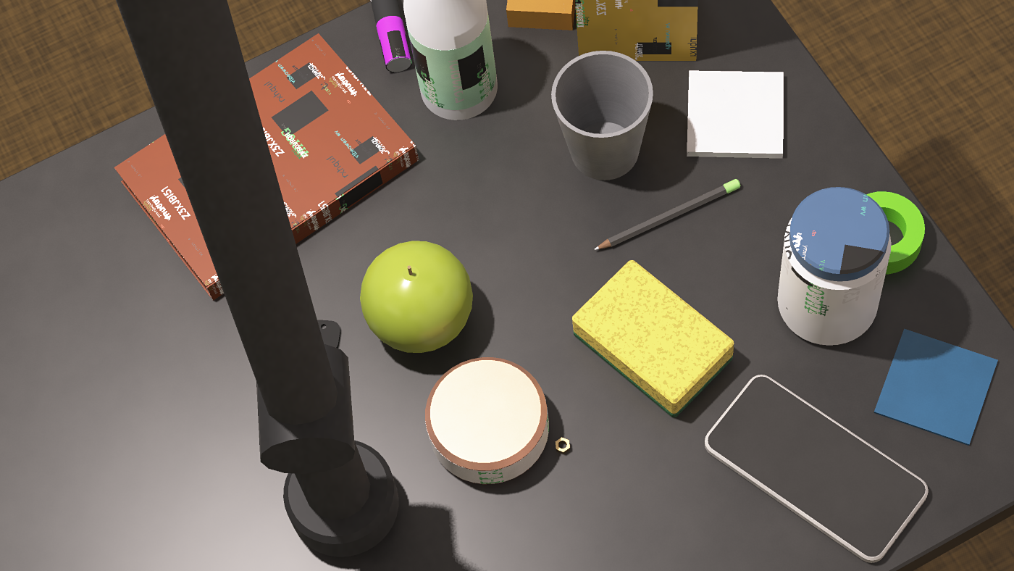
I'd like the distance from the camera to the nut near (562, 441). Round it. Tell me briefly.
Maybe 5 feet.

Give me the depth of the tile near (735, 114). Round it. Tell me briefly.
That's 5 feet.

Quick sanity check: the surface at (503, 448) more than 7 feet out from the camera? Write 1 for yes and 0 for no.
0

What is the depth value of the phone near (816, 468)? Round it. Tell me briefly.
That's 5 feet.

